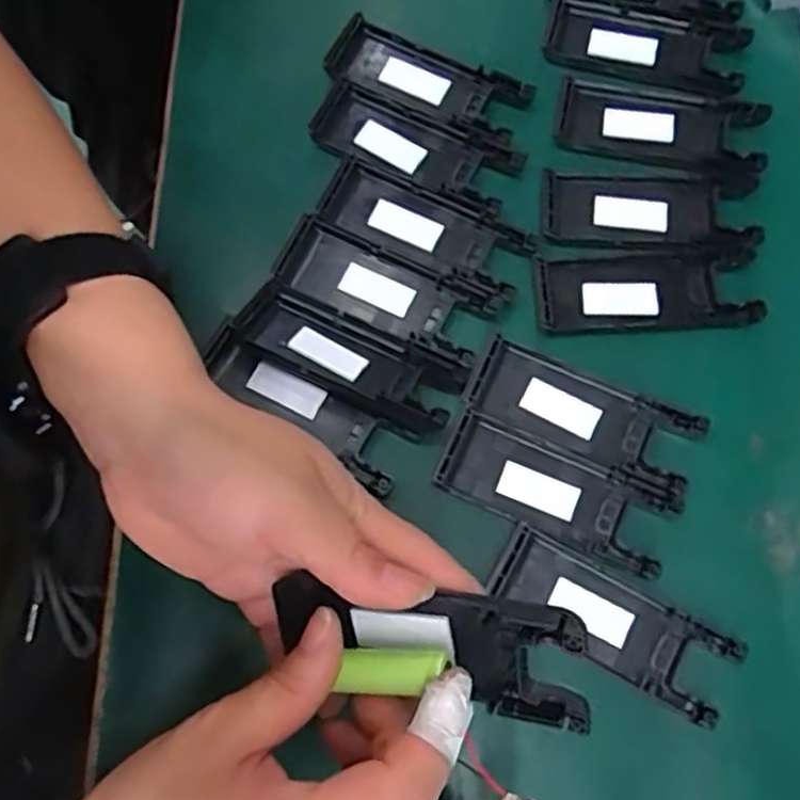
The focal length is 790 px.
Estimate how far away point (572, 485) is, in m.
0.344
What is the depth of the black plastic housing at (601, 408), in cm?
35.9
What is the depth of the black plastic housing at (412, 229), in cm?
38.6
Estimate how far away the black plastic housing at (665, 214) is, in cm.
38.5
